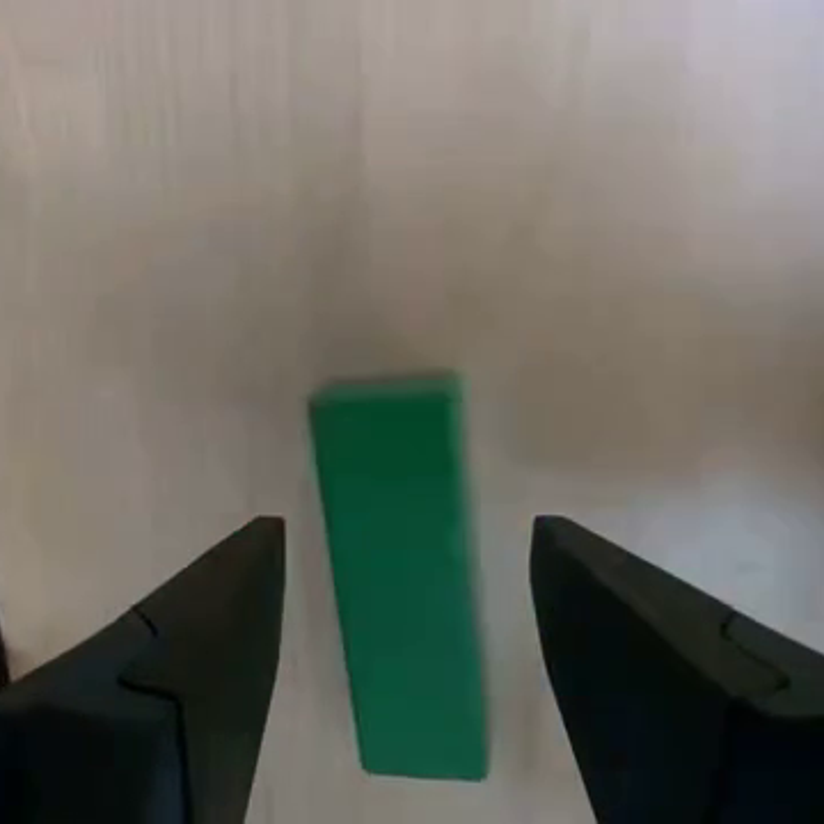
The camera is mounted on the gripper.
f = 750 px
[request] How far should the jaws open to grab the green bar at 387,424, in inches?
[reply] 0.9 inches
